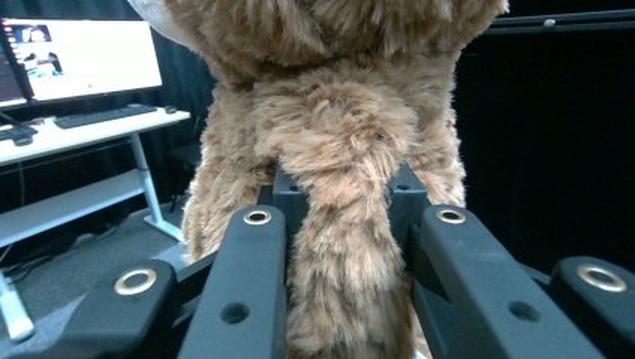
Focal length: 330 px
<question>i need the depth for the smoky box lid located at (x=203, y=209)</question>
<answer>No smoky box lid in this image.</answer>
<question>Where in the image do you see a brown plush limb, and how far from the camera (in centimetres)?</question>
<answer>(x=345, y=253), 7.8 cm</answer>
